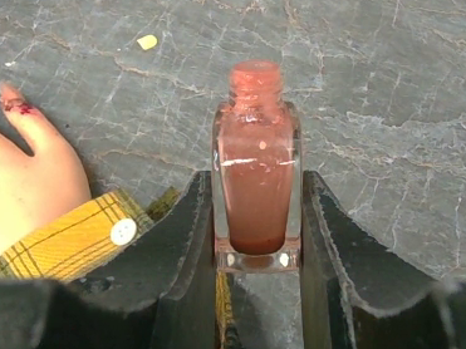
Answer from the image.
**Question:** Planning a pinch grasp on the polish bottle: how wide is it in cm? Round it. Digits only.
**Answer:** 2

